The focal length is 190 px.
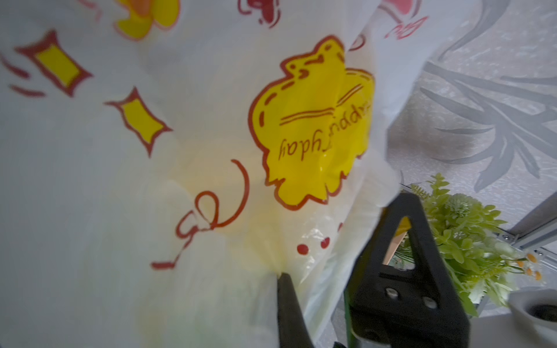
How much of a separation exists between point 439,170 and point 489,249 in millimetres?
320

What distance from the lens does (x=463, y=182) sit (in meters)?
0.545

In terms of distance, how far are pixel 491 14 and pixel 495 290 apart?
1.233ft

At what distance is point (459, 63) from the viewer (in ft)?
1.057

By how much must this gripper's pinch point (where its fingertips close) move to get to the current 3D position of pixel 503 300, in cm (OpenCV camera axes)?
(35.8, 13.7, 21.2)

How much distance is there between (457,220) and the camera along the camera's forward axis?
13.41 inches

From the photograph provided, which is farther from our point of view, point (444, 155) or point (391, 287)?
point (444, 155)

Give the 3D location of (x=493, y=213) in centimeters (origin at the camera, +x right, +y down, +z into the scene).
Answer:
(33.5, 5.8, 30.1)

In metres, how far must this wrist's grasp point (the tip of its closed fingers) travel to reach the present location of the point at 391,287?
0.081

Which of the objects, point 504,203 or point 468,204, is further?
point 504,203

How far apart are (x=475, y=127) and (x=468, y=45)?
0.174m

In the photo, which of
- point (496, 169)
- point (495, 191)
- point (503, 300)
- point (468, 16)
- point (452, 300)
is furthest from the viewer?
point (495, 191)

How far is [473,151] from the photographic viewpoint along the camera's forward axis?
44.0cm

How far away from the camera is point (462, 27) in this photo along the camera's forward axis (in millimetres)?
283

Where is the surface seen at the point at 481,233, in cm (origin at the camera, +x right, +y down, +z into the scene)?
(33.8, 9.4, 32.1)

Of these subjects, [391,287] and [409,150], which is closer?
[391,287]

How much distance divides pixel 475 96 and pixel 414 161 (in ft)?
0.936

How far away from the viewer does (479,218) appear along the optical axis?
316 mm

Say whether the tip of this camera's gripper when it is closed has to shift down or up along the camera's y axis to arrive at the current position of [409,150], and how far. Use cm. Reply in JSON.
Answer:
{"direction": "up", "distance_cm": 11.4}

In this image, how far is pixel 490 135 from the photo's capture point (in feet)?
1.272

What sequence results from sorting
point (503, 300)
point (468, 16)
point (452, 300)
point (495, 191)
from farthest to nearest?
1. point (495, 191)
2. point (503, 300)
3. point (468, 16)
4. point (452, 300)

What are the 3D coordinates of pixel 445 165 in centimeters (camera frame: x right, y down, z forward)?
(46.4, -2.0, 53.8)

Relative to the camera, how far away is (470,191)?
0.554m

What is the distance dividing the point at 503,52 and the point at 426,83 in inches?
4.40

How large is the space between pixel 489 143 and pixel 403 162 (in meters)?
0.247

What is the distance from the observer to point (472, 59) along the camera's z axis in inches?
12.11
